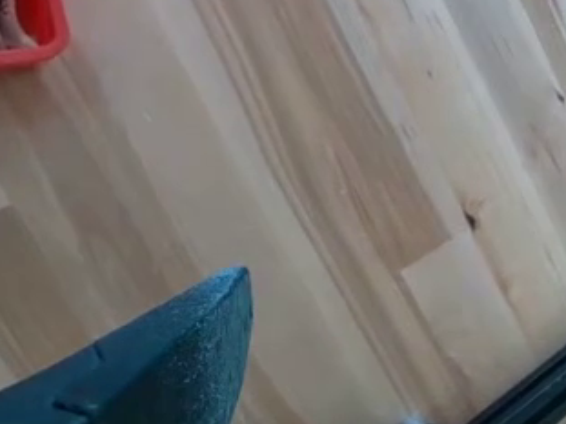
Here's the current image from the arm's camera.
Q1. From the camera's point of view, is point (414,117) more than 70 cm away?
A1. No

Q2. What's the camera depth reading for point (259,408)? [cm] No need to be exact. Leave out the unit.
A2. 28

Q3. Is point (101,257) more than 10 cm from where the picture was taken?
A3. Yes

